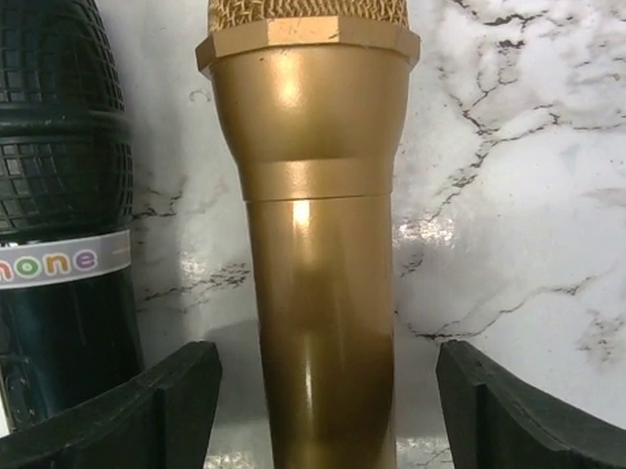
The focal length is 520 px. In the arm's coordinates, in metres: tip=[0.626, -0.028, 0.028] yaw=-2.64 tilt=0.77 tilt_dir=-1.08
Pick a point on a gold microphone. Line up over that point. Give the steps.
Gold microphone: pixel (309, 53)
Spot straight below the gripper: (328, 352)
Gap right in the image ≈ -0.002 m
Gap up in the image ≈ 0.069 m
Image right, in the arm's axes = (cos(yaw), sin(yaw)) = (cos(-2.64), sin(-2.64)) = (-0.877, -0.481)
Image up, in the arm's axes = (-sin(yaw), cos(yaw)) = (0.481, -0.877)
Move = gap right * image right + gap up * image up = -0.002 * (-0.877, -0.481) + 0.069 * (0.481, -0.877) = (0.035, -0.060) m
Target = tip + move = (0.626, -0.028) + (0.035, -0.060) = (0.661, -0.088) m
Distance to move = sqrt(0.035^2 + (-0.060)^2) = 0.069 m
Lined up already (within 0.02 m)? 0.069 >= 0.02, so no
